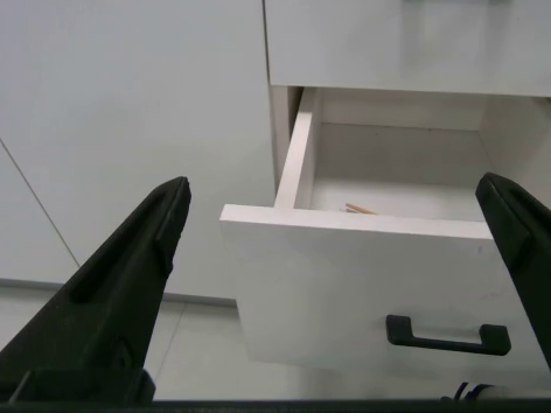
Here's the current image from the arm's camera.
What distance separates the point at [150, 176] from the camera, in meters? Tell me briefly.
The point at [150, 176] sits 0.564 meters from the camera.
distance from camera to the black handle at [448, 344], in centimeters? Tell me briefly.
In this image, the depth of the black handle at [448, 344] is roughly 31.5 centimeters.
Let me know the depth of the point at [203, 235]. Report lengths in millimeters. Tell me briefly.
Relative to the camera, the point at [203, 235] sits at a depth of 623 millimeters.
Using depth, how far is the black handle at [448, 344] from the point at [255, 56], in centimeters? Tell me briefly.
Straight-line distance, the black handle at [448, 344] to the point at [255, 56]: 35.0 centimeters.
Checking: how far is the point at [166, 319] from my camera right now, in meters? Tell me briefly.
Relative to the camera, the point at [166, 319] sits at a depth of 0.807 meters.
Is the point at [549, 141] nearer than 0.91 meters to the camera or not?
Yes
